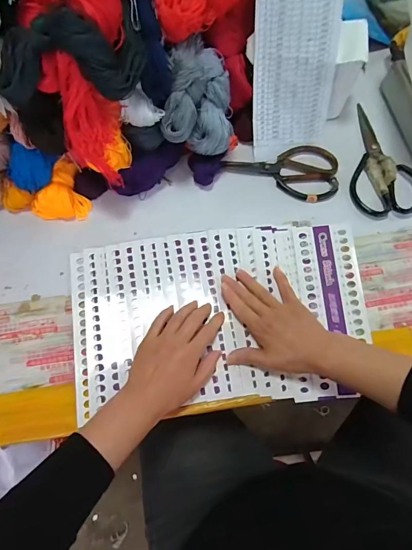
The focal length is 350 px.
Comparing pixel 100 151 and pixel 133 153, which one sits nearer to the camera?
pixel 100 151

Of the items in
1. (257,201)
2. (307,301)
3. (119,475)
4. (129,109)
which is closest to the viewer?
(129,109)

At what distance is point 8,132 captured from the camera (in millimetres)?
479

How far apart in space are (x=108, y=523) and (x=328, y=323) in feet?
2.96

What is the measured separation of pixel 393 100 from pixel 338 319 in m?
0.41

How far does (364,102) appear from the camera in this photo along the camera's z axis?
2.187 feet

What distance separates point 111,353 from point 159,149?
301mm

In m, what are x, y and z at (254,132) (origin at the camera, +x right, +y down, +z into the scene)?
(0.078, -0.230, 0.573)

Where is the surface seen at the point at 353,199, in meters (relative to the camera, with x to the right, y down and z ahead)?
(0.235, -0.121, 0.566)

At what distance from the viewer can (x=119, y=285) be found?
1.685 ft

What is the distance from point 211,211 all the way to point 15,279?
1.025ft

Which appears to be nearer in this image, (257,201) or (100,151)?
(100,151)

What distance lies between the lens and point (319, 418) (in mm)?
1060

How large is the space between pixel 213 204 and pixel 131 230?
134 mm

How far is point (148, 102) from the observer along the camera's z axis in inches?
18.27

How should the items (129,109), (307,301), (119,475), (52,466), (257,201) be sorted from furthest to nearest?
(119,475) > (257,201) > (307,301) > (129,109) > (52,466)

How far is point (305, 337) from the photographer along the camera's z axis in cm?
43.9

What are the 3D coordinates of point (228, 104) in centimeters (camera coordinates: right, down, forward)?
(3.3, -25.2, 52.6)

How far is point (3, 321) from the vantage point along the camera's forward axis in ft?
1.66

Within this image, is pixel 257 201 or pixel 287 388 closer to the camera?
pixel 287 388

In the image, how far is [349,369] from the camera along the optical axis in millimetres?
407

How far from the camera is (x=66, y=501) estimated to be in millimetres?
363

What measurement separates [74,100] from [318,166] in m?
0.38
